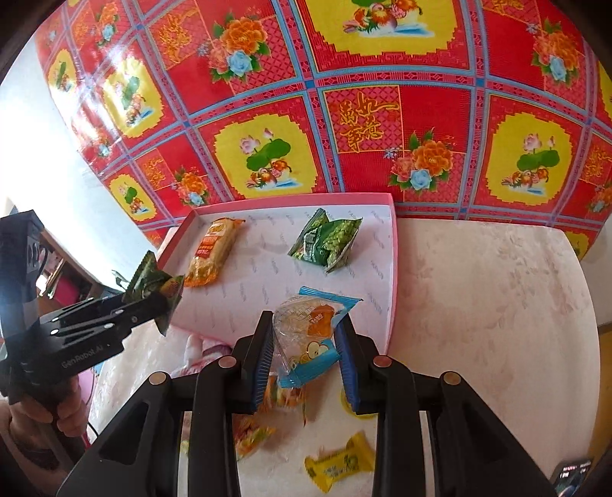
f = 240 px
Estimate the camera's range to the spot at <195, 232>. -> 32.7 cm
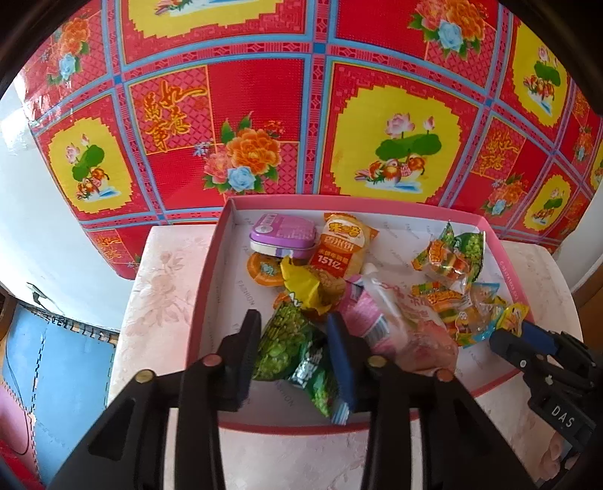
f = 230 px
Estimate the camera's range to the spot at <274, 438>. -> 10.8 cm
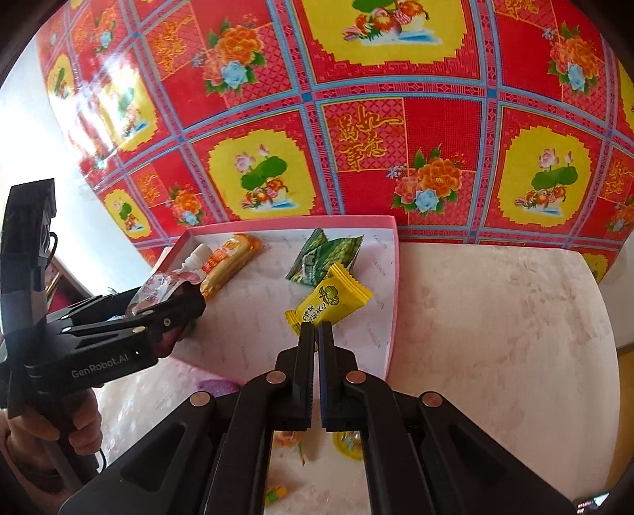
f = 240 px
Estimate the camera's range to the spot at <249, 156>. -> 21.7 cm
